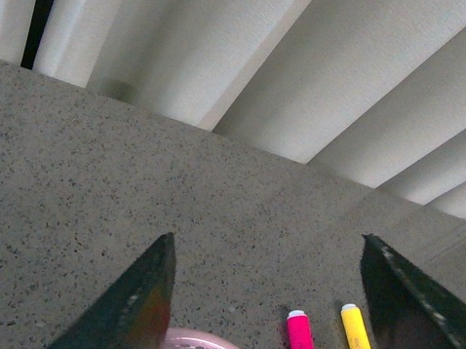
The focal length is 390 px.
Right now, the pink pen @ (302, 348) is 8.3 inches from the gripper tips.
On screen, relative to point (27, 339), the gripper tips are higher.
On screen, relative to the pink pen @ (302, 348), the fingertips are higher.
